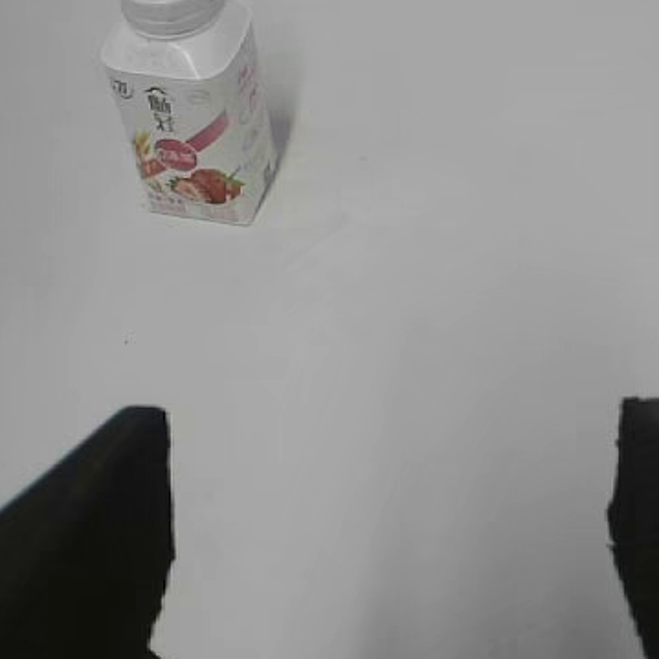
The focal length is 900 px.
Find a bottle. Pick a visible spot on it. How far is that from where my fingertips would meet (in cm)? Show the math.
Where the fingertips would meet: pixel (395, 471), depth ≈ 12.1 cm
Bottle: pixel (184, 96), depth ≈ 37.7 cm
Forward = object depth − fingertip depth = 37.7 − 12.1 = 25.6 cm
Right of the fingertips ≈ -9.1 cm
Down from the fingertips ≈ -10.3 cm
Total distance = √(forward² + right² + down²) = √(25.6² + (-9.1)² + (-10.3)²) = 29.1 cm
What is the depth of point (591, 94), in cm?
49.8
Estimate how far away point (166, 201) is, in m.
0.45
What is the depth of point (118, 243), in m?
0.45
